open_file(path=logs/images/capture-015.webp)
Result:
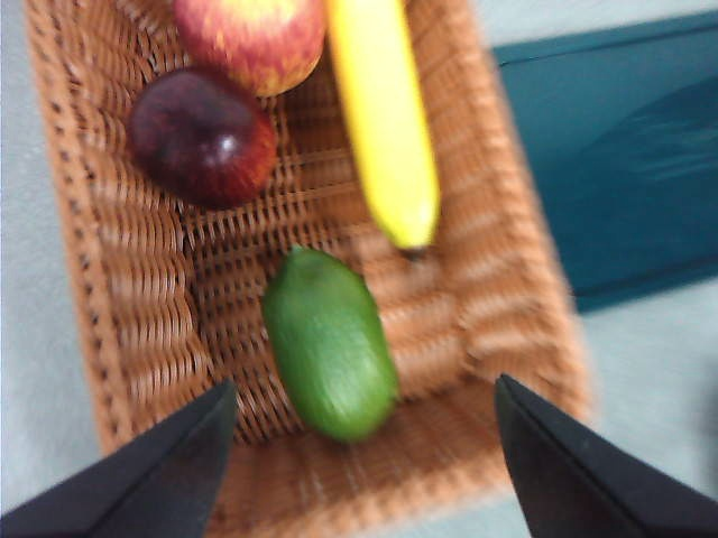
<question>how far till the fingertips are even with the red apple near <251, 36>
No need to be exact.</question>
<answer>Around 0.14m</answer>
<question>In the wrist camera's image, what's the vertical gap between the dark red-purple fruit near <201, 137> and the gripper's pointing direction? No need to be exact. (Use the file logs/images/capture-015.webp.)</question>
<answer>Up 0.05m</answer>
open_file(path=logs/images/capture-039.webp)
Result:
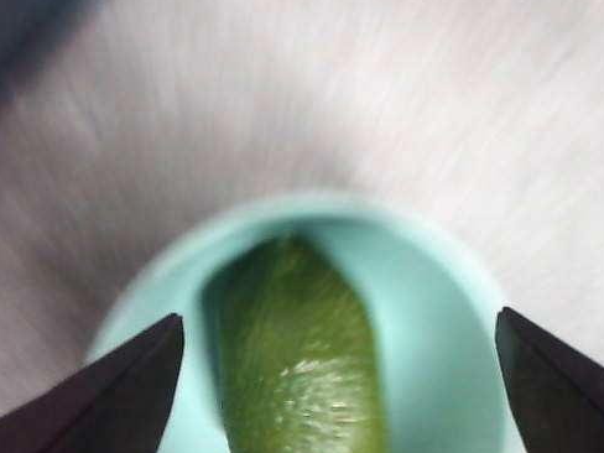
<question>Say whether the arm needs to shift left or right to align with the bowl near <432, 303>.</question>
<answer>Right</answer>
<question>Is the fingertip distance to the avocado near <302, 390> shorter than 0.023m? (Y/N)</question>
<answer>N</answer>
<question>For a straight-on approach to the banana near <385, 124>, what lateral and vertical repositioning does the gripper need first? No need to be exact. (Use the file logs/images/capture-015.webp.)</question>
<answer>Right 0.01m, then up 0.05m</answer>
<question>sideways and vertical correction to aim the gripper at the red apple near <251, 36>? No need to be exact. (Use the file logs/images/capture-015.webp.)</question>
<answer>Left 0.05m, then up 0.09m</answer>
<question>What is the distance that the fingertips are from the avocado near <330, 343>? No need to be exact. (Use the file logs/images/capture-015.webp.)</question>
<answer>Around 0.09m</answer>
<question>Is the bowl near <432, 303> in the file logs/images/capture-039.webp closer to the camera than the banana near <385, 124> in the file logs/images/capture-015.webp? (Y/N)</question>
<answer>Y</answer>
